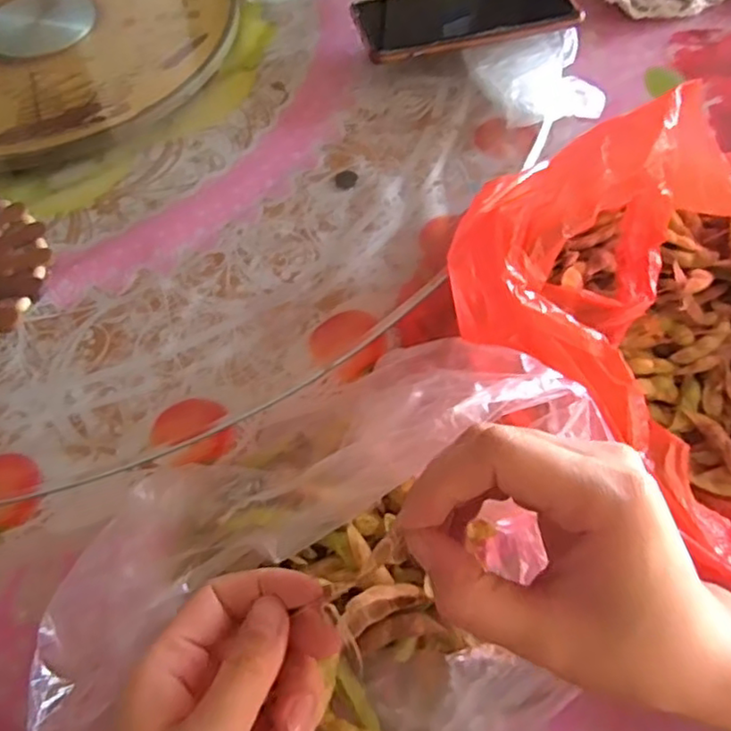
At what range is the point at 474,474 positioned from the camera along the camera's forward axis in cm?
20.2

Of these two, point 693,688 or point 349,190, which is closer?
point 693,688

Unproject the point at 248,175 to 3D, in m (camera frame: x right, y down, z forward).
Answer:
(-0.085, -0.136, 0.440)

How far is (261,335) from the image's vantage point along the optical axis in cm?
38.1

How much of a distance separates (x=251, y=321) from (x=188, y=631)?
199mm

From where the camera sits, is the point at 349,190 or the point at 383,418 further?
the point at 349,190

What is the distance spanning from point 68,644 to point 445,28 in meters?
0.483

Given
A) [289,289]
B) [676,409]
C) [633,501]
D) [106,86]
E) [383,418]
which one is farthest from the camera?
[106,86]

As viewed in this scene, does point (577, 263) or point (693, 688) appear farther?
point (577, 263)

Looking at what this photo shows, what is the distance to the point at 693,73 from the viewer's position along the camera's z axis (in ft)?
1.637

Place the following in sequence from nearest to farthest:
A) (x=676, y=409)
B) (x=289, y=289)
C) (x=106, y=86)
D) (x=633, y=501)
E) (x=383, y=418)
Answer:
(x=633, y=501), (x=383, y=418), (x=676, y=409), (x=289, y=289), (x=106, y=86)

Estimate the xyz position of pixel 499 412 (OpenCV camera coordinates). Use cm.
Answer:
(5.3, 1.8, 26.0)

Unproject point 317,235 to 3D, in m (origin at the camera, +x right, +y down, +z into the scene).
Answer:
(-0.034, -0.088, 0.418)

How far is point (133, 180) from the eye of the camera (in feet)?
1.431

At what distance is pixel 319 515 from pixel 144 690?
0.091 metres

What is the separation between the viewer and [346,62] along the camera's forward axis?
49.6 cm

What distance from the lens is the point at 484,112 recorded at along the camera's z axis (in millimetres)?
472

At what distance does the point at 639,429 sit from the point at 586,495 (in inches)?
5.03

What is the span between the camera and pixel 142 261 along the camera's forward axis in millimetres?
406

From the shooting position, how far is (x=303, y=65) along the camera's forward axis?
1.622ft

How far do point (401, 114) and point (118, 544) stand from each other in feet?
1.185

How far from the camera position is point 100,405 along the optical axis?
1.160ft

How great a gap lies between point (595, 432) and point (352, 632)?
5.22 inches
